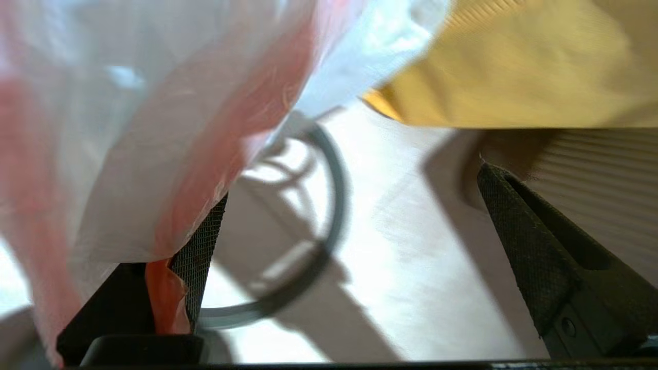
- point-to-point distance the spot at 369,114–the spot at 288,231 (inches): 6.6
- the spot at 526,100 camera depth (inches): 9.7
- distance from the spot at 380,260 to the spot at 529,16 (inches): 13.7
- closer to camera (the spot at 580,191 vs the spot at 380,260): spot at 580,191
